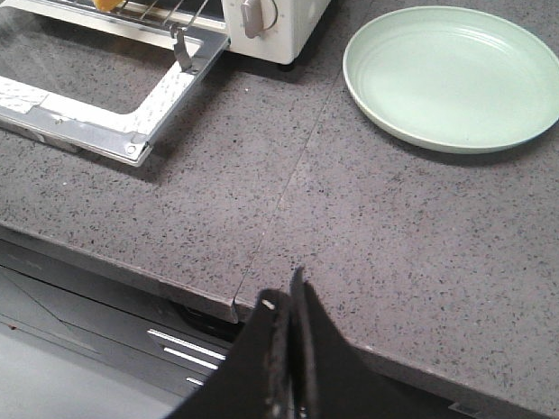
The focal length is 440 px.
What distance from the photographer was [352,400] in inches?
2.66

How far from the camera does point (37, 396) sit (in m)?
1.080

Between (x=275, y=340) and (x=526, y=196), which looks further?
(x=526, y=196)

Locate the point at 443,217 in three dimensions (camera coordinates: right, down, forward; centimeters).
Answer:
(12.6, 0.6, 34.5)

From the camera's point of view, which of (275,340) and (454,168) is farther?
(454,168)

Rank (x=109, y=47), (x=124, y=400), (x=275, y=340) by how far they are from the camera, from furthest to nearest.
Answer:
(x=124, y=400) > (x=109, y=47) > (x=275, y=340)

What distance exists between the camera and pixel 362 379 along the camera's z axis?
7.3 centimetres

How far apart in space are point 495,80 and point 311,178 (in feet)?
0.688

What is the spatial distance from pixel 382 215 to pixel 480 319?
9.9 centimetres

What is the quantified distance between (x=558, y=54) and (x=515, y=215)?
0.222 metres

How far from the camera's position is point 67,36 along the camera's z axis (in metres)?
0.487

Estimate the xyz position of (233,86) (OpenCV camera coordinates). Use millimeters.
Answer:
(-46, -121, 437)

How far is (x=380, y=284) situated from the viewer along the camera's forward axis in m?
0.315

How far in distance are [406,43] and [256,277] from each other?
297 mm

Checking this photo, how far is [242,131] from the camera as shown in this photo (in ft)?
1.320

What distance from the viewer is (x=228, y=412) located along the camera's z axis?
65mm

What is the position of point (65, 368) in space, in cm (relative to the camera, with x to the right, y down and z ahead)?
(-52.8, 39.3, 111.4)

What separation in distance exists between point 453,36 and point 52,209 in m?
0.414

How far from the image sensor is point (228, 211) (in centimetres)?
35.2

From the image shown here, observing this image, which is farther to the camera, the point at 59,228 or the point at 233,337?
the point at 233,337

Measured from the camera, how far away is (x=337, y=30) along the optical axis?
1.590 ft

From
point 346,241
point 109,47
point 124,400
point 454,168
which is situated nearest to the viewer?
point 346,241

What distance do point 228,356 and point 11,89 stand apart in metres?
0.403
